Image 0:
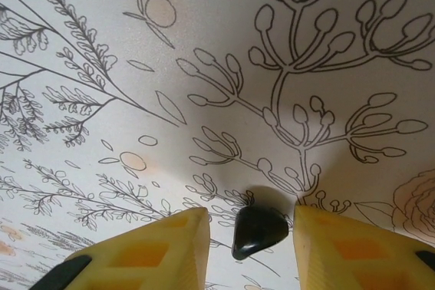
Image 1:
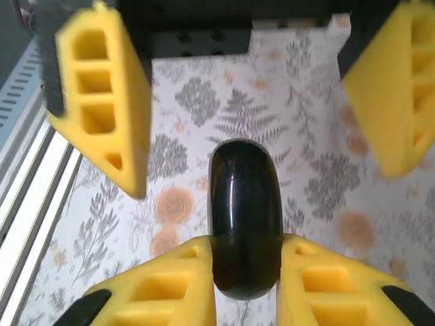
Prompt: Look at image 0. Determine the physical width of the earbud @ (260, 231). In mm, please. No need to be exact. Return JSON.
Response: {"answer_mm": 16}

